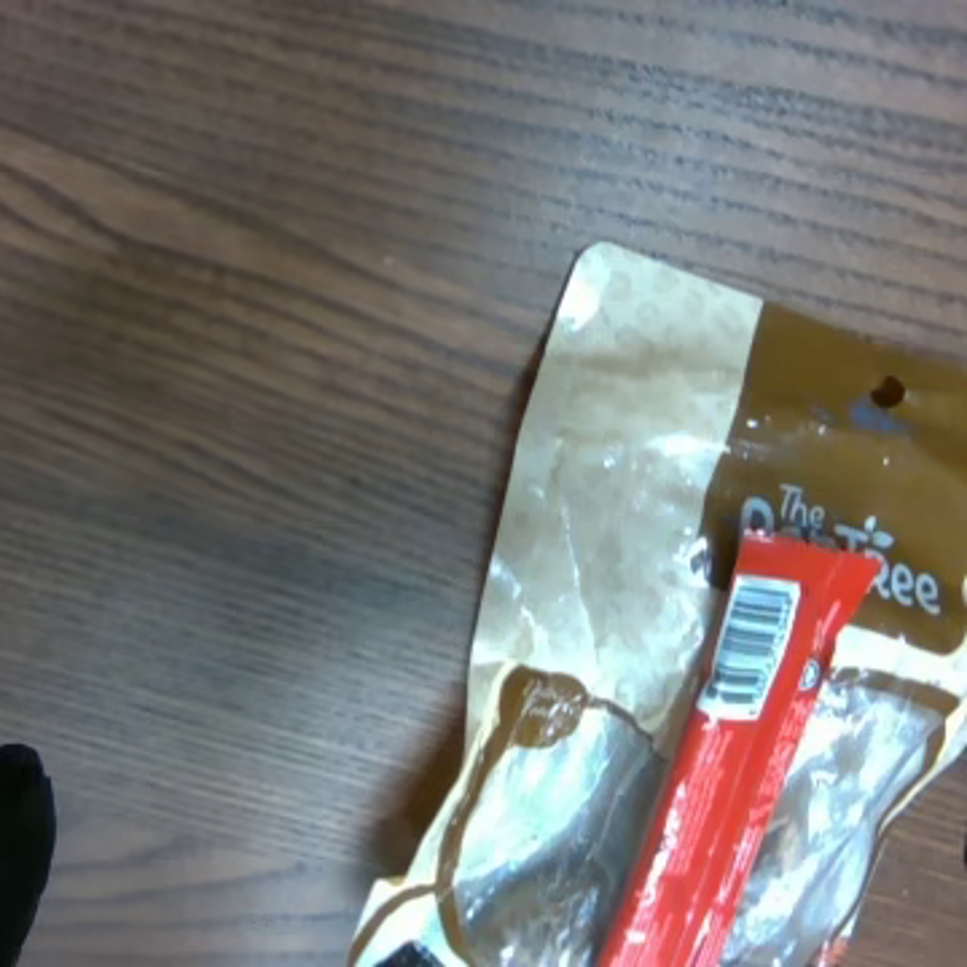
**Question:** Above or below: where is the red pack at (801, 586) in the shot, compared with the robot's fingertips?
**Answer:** above

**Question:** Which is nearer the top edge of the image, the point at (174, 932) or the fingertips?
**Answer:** the fingertips

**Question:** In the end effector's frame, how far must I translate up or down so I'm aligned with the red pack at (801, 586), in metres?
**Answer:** down by 0.029

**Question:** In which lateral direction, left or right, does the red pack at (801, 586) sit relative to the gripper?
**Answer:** right

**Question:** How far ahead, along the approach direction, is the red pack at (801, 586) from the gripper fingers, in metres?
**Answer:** 0.086

